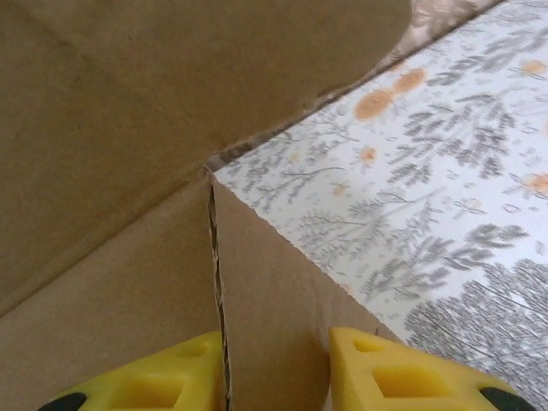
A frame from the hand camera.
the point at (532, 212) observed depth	9.1 in.
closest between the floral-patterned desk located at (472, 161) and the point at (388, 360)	The point at (388, 360).
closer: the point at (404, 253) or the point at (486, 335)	The point at (486, 335).
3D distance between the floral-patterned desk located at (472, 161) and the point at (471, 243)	2.6 in.
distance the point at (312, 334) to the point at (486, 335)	6.4 in.
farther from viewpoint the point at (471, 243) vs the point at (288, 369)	The point at (471, 243).
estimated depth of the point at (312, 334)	3.8 in.
